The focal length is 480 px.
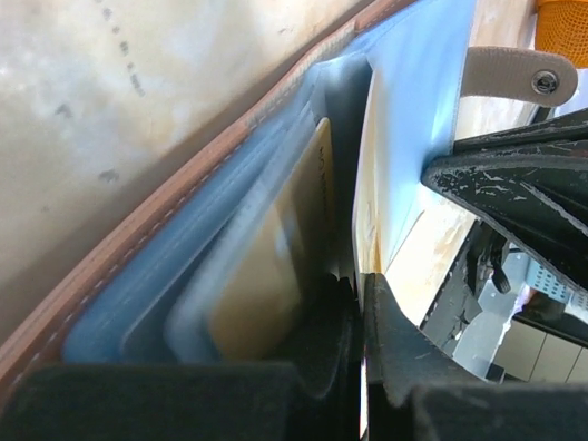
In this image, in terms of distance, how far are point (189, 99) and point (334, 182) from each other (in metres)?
0.049

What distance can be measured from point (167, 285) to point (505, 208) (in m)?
0.137

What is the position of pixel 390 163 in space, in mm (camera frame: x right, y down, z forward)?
(31, -18, 149)

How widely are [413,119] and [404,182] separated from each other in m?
0.023

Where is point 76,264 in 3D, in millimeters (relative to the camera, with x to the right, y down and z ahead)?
(-32, 7, 78)

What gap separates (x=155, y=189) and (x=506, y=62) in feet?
0.473

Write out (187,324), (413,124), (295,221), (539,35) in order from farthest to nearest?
(539,35) → (413,124) → (295,221) → (187,324)

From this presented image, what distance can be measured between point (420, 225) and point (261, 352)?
5.37 inches

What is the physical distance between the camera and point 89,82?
7.0 cm

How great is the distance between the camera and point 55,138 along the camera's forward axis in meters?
0.069

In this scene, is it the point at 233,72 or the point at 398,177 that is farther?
the point at 398,177

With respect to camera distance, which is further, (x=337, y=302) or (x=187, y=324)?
(x=337, y=302)

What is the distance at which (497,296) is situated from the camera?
0.523m

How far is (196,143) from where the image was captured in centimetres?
9.0

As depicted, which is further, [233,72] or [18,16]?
[233,72]

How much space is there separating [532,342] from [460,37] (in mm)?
4786

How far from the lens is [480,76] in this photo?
177mm

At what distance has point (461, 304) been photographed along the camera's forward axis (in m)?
0.351

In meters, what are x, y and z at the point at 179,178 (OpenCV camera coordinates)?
(-0.020, -0.007, 0.089)

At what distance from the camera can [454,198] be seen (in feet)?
0.602

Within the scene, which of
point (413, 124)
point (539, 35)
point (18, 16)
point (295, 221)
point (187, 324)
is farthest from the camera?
point (539, 35)

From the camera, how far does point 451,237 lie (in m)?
0.279

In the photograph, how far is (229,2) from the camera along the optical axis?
8.5 cm
